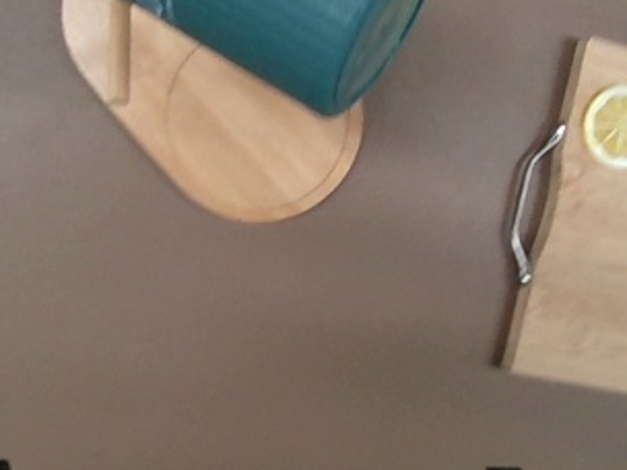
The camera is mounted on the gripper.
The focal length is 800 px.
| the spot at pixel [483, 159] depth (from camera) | 56 centimeters. |
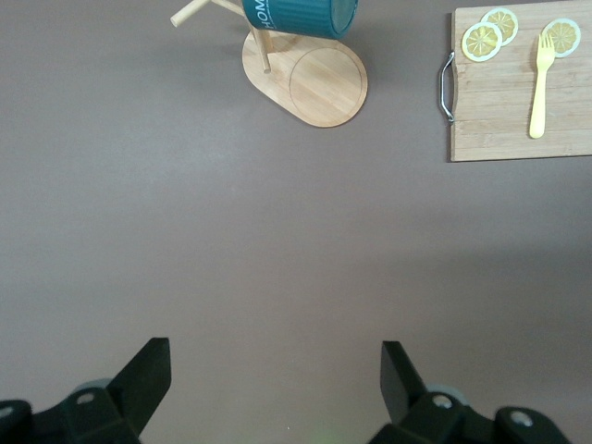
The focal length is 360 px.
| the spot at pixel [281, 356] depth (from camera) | 66 centimeters. |
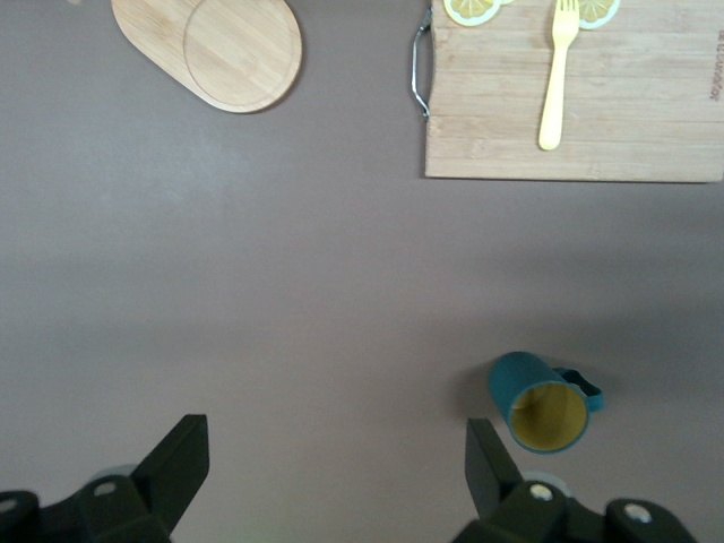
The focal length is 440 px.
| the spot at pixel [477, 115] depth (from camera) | 47 centimeters. |
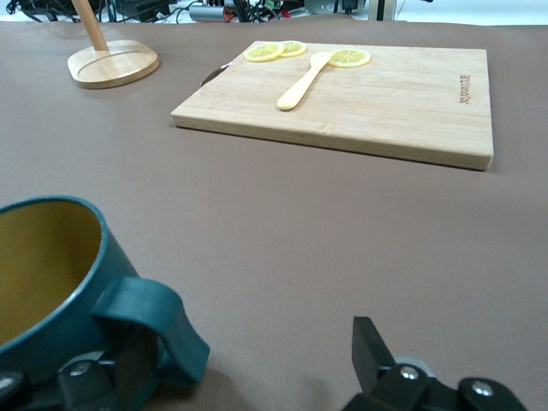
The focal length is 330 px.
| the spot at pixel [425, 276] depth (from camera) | 22 centimeters. |
